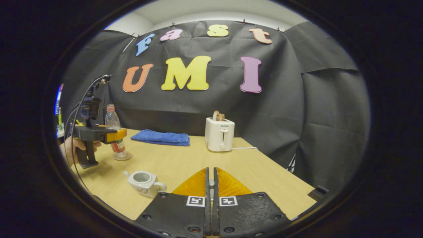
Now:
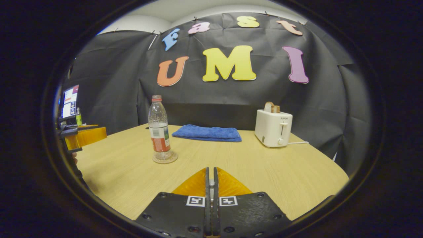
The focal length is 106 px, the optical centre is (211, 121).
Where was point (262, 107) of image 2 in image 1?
[211, 115]
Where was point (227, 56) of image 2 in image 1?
[186, 66]
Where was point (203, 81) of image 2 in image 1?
[161, 89]
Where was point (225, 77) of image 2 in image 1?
[181, 86]
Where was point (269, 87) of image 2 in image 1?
[220, 97]
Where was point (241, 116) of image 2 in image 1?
[192, 123]
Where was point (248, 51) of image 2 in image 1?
[206, 61]
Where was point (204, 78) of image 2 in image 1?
[162, 87]
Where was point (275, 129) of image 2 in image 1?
[217, 135]
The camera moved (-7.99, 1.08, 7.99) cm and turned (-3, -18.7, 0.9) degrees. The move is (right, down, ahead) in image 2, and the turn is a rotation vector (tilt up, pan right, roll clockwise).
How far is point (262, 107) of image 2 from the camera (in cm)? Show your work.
Match in image 1: (211, 115)
Lens distortion: too large to triangulate
Depth by eye ≈ 59.1 cm
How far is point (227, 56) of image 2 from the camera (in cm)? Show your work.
Match in image 1: (186, 66)
Lens distortion: too large to triangulate
Depth by eye ≈ 60.2 cm
